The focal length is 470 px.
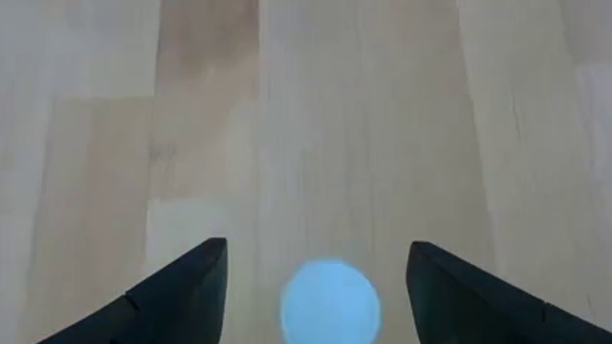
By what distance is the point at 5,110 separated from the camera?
0.21 meters

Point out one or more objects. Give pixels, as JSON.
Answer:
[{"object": "white-capped bottle", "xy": [330, 311]}]

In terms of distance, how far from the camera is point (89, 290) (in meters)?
0.18

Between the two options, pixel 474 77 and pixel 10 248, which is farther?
pixel 474 77

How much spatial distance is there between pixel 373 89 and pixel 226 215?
85 millimetres

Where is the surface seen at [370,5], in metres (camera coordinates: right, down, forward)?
(0.030, -0.078, 0.225)

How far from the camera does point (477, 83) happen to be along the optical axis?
21.3 centimetres

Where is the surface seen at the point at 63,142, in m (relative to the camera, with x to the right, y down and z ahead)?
(-0.108, -0.013, 0.203)

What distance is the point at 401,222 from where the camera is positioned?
0.637ft

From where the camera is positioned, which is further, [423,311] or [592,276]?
[592,276]

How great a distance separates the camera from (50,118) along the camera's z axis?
20.7cm

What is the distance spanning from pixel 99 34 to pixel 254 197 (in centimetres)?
11.1

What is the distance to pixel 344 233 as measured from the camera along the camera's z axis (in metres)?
0.19

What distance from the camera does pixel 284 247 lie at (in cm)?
19.0

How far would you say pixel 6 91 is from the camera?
0.21m

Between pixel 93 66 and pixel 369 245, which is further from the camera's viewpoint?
pixel 93 66

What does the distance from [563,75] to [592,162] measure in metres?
0.04

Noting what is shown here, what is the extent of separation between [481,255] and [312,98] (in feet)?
0.31
